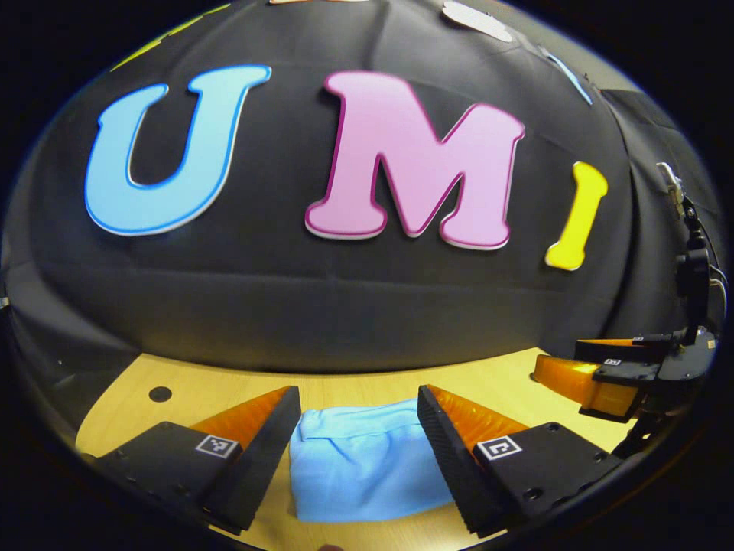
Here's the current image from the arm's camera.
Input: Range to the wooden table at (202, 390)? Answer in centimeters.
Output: Depth: 33.6 cm.
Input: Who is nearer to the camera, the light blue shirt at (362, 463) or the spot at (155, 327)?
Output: It's the light blue shirt at (362, 463).
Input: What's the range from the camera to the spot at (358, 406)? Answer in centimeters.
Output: Maybe 37.2 cm.
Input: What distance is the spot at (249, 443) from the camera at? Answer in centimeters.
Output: Looks like 6.8 cm.
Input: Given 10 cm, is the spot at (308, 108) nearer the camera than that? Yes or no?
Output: No
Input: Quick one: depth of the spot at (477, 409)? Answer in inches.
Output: That's 3.9 in.
